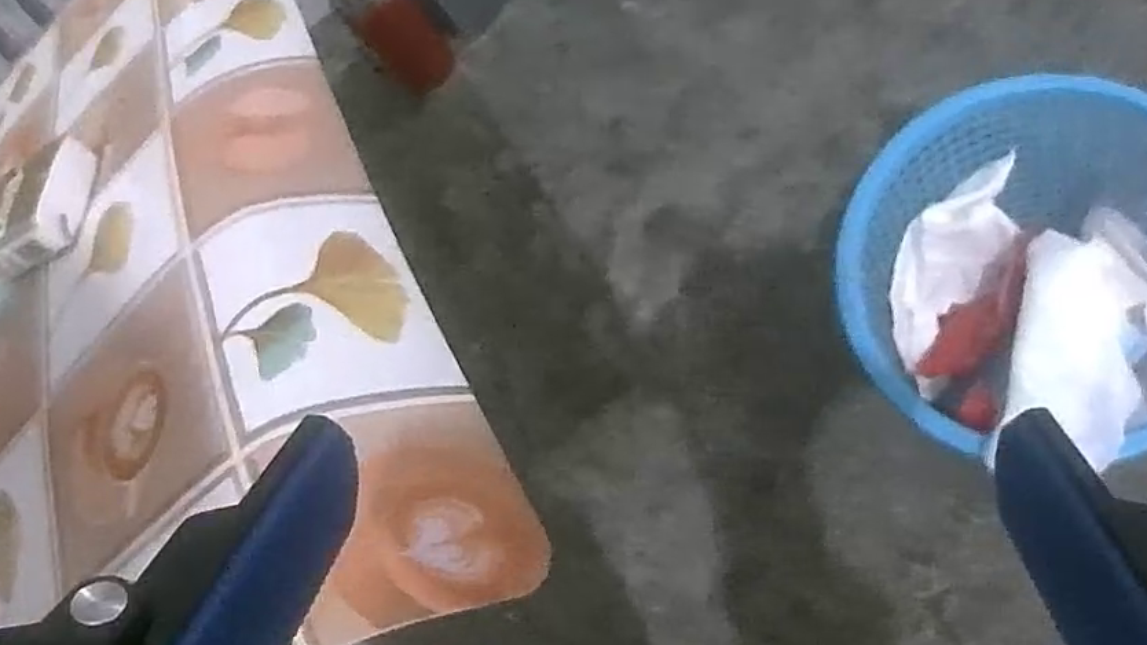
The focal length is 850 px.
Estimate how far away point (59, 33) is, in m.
0.47
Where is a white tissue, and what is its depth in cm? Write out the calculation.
Location: (957, 234)
Edge pixels: (911, 221), (983, 279)
Apparent size = √((983 − 911)² + (279 − 221)²) = 92 px
Actual size ≈ 5.8 cm
Distance from the camera = focal length × actual size / apparent size = 850 × 5.8 / 92 = 53.6 cm
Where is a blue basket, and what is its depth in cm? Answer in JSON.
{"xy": [1072, 129], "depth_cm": 49.2}
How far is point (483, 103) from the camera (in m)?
0.99
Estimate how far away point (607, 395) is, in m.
0.71
